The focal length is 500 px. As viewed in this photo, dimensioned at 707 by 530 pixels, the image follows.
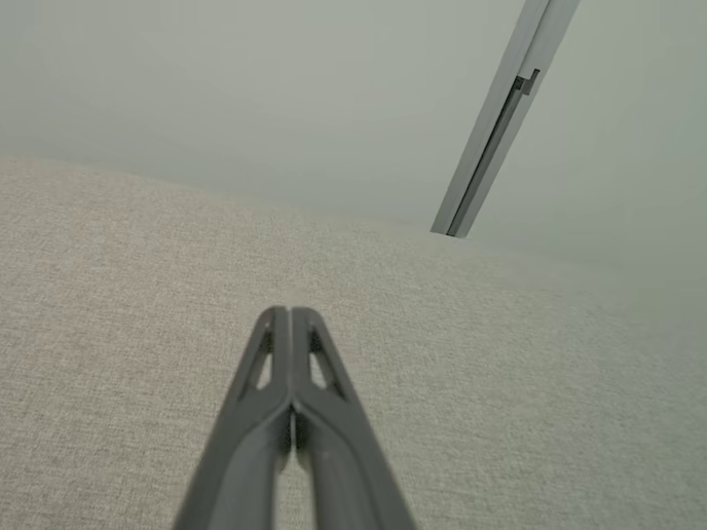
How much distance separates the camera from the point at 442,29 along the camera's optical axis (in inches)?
26.37

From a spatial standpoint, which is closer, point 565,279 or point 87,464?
point 87,464

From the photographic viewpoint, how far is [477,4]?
2.171 feet

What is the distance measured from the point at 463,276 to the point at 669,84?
555mm

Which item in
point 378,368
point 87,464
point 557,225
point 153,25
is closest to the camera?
point 87,464

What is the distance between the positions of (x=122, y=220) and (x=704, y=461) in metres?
0.398

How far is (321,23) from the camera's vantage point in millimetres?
641

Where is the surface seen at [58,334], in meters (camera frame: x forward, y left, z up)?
(0.238, 0.148, -0.035)

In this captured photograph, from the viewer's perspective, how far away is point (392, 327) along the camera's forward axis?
320 millimetres

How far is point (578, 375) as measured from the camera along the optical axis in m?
0.329

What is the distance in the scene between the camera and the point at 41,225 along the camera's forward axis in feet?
1.052

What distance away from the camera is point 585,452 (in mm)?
271

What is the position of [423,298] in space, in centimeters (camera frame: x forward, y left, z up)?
(36.2, -4.9, -2.4)

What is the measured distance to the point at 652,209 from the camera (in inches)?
33.44

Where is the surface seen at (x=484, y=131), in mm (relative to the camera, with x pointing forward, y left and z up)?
(755, -187, 192)

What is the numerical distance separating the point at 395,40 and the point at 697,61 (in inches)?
16.70

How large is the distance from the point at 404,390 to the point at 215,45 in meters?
0.540

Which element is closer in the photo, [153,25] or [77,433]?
[77,433]

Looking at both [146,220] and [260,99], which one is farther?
[260,99]

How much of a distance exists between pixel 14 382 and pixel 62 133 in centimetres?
56.0

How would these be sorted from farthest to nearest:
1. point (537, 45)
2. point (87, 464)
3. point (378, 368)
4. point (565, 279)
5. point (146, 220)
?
point (537, 45)
point (565, 279)
point (146, 220)
point (378, 368)
point (87, 464)

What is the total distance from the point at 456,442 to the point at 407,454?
0.099ft

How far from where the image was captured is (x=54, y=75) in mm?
616
